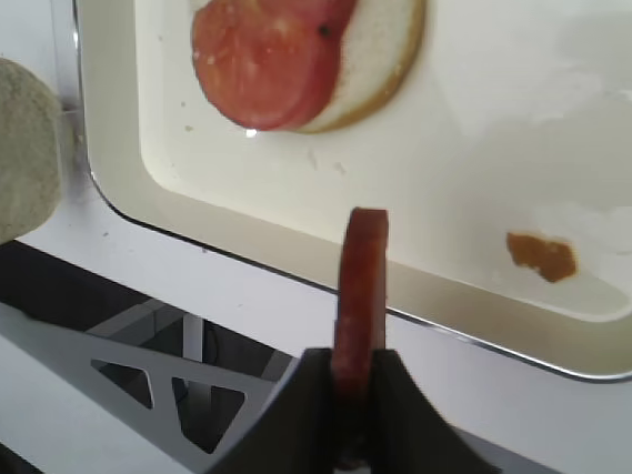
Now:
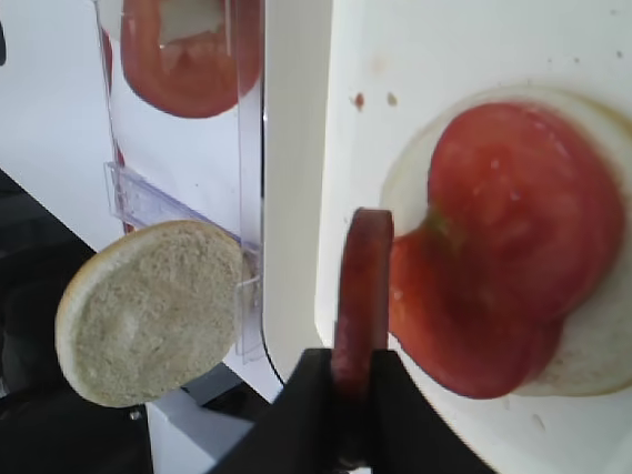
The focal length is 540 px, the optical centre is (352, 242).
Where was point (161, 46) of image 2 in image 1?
out of view
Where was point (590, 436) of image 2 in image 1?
[376, 162]
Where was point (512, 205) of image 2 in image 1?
out of view
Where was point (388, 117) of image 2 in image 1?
out of view
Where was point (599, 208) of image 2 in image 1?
out of view
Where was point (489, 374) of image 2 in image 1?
[290, 96]
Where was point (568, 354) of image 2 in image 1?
[347, 72]
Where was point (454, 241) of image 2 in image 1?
out of view
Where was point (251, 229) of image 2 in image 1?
[67, 81]
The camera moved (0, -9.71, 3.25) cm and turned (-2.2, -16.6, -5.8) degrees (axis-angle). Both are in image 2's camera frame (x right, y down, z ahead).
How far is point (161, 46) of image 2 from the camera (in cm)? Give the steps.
In image 1: out of view, so can't triangulate
Depth by eye ≈ 19.5 cm
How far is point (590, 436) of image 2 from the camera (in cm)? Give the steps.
In image 1: (376, 162)
Lens distortion: small
With the camera's turn undone = (376, 162) rotated by (2.2, 16.6, 5.8) degrees = (550, 146)
Shift in y = 146 − 436 = -290 px
Pixels from centre = 146 − 242 = -96 px
Depth = (focal length × move down − pixels from centre × move ahead) / shift = (540 × (-9.71) − (-96) × 3.25) / (-290) = (-5243.4 − (-312)) / (-290) = -4931.4 / (-290) = 17.0 cm
